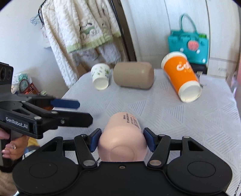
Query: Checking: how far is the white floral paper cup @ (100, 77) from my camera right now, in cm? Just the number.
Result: 34.6
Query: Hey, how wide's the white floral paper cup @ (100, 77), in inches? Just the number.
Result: 2.3
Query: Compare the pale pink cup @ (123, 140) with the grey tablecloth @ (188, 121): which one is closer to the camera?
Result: pale pink cup
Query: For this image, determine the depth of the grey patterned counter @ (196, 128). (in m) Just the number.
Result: 0.196
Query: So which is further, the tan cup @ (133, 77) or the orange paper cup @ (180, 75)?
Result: tan cup
